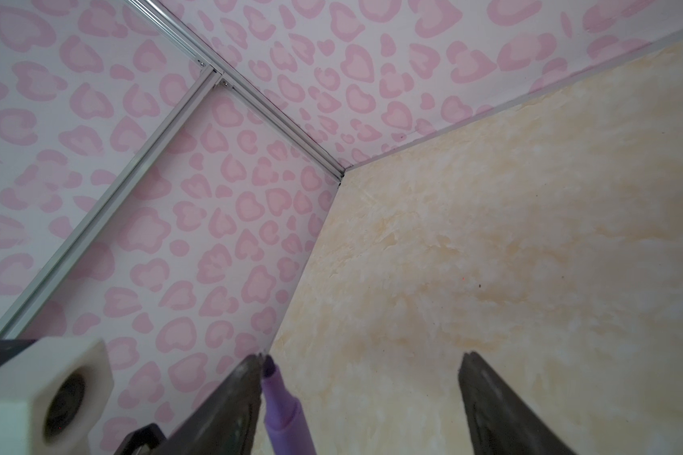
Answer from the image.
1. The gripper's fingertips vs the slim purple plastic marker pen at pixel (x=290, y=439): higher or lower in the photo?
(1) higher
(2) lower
1
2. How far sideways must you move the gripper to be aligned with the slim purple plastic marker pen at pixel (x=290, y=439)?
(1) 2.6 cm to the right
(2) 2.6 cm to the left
2
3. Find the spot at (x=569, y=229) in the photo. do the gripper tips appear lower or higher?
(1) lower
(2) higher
1
